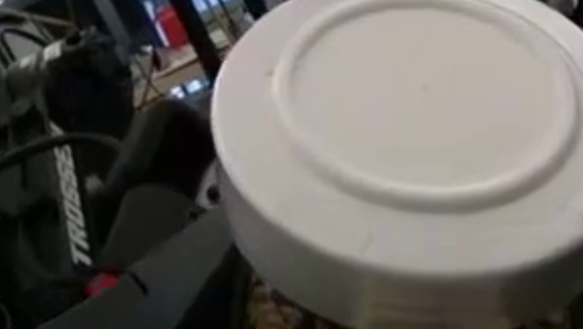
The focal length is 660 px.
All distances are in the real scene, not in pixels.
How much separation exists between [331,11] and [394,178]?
0.025m

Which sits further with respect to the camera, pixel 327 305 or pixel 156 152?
pixel 156 152

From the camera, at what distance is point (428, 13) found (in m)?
0.079

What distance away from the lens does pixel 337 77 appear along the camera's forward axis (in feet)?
0.245

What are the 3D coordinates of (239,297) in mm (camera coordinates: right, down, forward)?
(-6, 16, 83)

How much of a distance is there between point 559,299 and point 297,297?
0.028 meters

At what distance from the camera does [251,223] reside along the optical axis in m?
0.069

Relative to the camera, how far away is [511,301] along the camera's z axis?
0.215 feet

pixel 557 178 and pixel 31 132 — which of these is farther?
pixel 31 132

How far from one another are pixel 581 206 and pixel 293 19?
0.040 m

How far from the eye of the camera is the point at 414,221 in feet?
0.215

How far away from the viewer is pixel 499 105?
72 mm

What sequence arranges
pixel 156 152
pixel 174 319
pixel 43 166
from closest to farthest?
pixel 174 319
pixel 156 152
pixel 43 166

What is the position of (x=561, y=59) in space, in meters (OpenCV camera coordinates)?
(0.032, -0.012, 0.074)

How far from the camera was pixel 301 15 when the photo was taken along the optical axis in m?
0.080

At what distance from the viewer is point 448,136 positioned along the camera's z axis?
2.74 inches

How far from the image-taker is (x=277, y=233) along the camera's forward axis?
2.61 inches

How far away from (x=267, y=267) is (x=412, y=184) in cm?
1.8

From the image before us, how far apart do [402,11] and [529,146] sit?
0.078ft

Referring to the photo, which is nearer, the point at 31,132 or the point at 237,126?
the point at 237,126

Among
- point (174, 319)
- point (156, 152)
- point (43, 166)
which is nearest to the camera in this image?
point (174, 319)

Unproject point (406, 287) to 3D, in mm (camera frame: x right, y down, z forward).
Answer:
(11, 12, 64)
